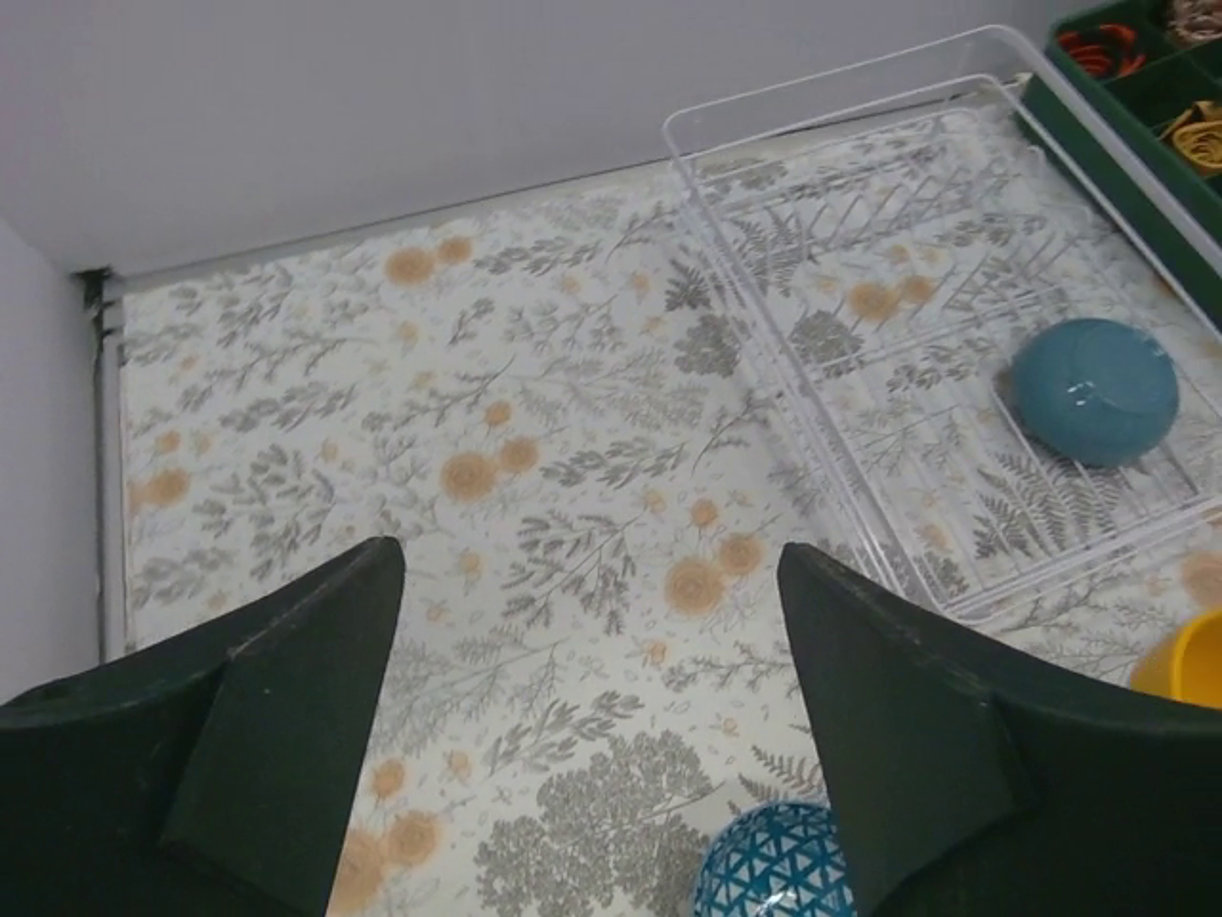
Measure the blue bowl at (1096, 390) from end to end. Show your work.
Physical size ≈ 10.7 cm
Edges: (1095, 319), (1095, 465)
Size in the image = 465 - 319 = 146 px
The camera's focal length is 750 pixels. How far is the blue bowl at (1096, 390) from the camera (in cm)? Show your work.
Distance = focal length * physical size / size in the image = 750 * 10.7 / 146 = 55.0 cm
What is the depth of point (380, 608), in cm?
13.4
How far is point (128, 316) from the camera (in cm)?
61.4
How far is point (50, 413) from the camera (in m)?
0.55
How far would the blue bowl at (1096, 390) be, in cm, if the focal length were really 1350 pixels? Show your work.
Distance = focal length * physical size / size in the image = 1350 * 10.7 / 146 = 98.9 cm
